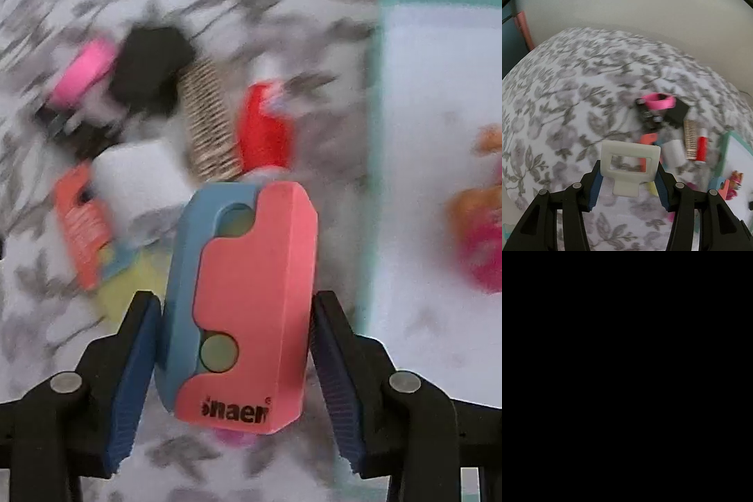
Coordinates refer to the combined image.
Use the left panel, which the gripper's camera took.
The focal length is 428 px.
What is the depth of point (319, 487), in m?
0.147
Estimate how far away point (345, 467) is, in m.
0.147
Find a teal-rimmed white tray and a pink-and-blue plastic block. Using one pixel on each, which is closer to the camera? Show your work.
Teal-rimmed white tray: pixel (486, 340), depth ≈ 14.5 cm
Pink-and-blue plastic block: pixel (247, 312), depth ≈ 10.5 cm
Comparison: 10.5 < 14.5
Answer: pink-and-blue plastic block
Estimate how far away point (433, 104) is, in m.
0.191
